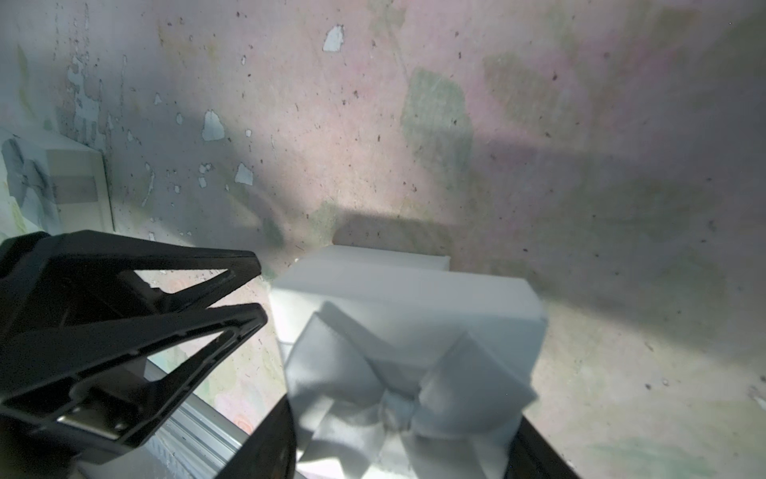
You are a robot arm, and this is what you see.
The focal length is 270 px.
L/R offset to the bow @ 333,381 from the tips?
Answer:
0.014 m to the left.
